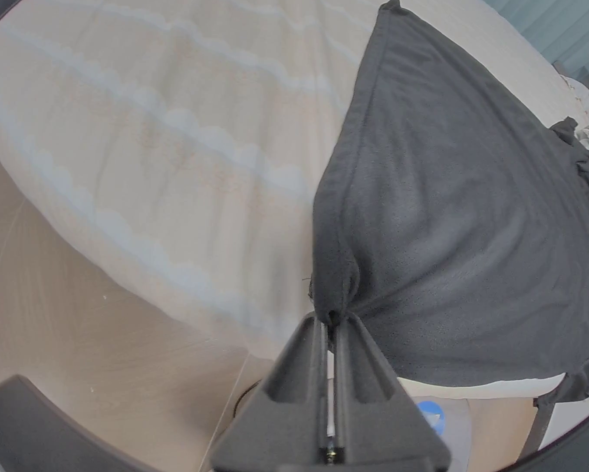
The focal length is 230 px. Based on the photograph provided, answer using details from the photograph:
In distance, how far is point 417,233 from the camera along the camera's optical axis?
0.131 metres

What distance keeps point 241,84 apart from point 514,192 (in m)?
0.286

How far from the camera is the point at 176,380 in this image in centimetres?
46.8

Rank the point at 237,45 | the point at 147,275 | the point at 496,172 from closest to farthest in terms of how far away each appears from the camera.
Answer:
the point at 147,275 → the point at 237,45 → the point at 496,172

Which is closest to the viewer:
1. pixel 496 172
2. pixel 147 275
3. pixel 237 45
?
pixel 147 275

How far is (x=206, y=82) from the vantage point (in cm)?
13.5

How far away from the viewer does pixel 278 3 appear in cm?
16.2

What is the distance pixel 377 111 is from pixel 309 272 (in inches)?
5.18

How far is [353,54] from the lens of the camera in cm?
16.4

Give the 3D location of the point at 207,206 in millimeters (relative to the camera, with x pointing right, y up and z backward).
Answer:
(-49, 16, -124)

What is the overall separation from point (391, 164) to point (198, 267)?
13.8 cm

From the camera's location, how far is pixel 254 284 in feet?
0.411

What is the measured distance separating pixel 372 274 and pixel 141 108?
18.2 centimetres

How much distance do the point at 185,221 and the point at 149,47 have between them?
15.4 centimetres

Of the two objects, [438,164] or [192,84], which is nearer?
[192,84]

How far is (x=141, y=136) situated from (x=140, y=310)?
50.9 cm

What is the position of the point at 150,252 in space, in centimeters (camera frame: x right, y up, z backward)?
(-8.0, -1.1, -11.8)

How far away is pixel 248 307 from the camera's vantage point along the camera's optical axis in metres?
0.126

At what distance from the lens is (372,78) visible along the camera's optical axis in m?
0.158

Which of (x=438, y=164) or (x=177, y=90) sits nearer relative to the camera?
(x=177, y=90)

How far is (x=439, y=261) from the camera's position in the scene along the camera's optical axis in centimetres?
13.1

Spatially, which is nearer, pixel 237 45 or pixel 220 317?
pixel 220 317

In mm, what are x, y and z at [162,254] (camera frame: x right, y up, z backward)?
(-73, -12, -119)
